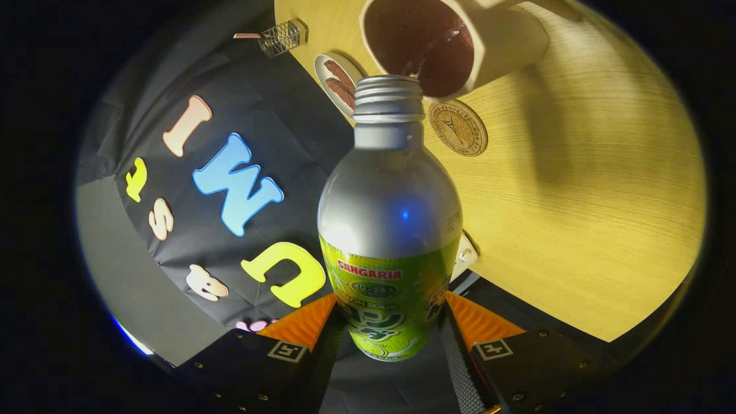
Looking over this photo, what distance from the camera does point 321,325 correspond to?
99mm

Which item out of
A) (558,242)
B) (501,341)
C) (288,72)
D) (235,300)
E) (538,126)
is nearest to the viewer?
(501,341)

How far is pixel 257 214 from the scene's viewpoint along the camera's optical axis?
0.69 metres

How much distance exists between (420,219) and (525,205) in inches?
11.50

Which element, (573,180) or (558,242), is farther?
(558,242)

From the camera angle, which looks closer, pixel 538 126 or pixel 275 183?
pixel 538 126

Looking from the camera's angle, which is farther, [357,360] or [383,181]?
[357,360]

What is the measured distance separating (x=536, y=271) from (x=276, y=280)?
2.806 ft

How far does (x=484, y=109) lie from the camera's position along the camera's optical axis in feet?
0.67

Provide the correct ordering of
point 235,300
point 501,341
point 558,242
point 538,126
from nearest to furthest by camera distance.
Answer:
point 501,341, point 538,126, point 558,242, point 235,300

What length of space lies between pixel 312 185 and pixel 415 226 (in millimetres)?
658

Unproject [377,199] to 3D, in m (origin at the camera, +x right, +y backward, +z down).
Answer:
(0.003, -0.074, -0.003)

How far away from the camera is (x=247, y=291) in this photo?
759 millimetres

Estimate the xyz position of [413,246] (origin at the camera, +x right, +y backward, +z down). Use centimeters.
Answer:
(1.6, -7.5, 1.6)

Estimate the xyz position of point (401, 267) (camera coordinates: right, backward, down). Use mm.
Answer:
(12, -78, 26)

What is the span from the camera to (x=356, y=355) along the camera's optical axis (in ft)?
2.69

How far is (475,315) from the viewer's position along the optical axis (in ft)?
0.32

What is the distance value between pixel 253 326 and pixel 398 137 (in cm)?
117.8

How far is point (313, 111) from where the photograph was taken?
63.6 centimetres

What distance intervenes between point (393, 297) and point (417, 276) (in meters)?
0.02

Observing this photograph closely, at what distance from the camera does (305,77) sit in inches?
23.60

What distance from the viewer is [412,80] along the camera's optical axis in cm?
7.2

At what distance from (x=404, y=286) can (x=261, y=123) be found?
0.75m
